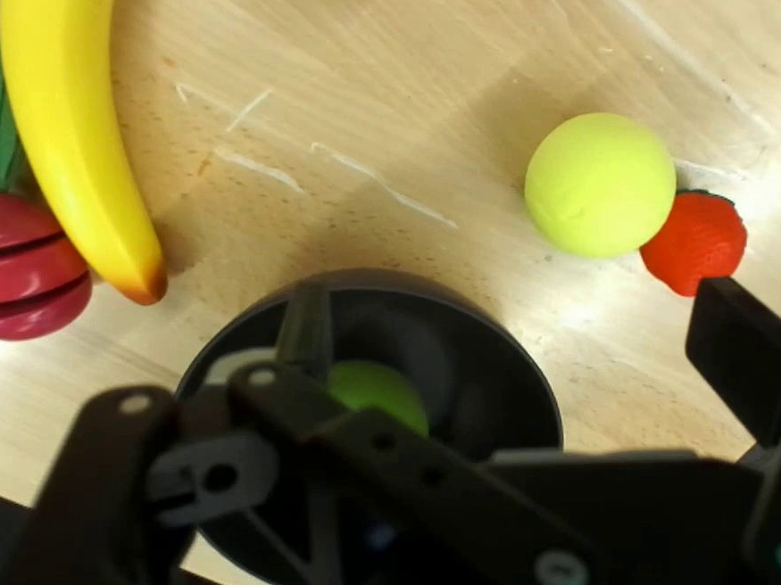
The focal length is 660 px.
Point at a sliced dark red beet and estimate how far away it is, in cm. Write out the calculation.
Position in the image: (16, 266)
Edge pixels: (12, 249), (22, 300)
Span in pixels = sqrt((22 - 12)**2 + (300 - 249)**2) = 52 px
True span ~ 2.1 cm
Distance from the camera = focal length * true span / span in pixels = 660 * 2.1 / 52 = 26.7 cm
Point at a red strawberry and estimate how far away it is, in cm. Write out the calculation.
Position in the image: (696, 241)
Edge pixels: (669, 287), (729, 199)
Span in pixels = sqrt((729 - 669)**2 + (287 - 199)**2) = 107 px
True span ~ 4.5 cm
Distance from the camera = focal length * true span / span in pixels = 660 * 4.5 / 107 = 27.8 cm
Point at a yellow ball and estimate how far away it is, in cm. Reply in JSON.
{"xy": [600, 185], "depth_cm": 25.5}
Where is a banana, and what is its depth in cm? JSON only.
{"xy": [64, 124], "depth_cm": 25.2}
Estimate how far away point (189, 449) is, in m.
0.10
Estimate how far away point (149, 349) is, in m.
0.34
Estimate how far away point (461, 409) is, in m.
0.33
